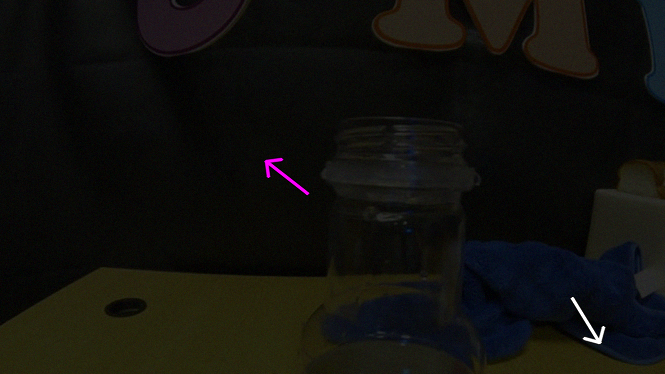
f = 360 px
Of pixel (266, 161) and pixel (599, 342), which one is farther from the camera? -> Pixel (266, 161)
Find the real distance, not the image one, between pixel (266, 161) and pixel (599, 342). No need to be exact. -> About 42 cm
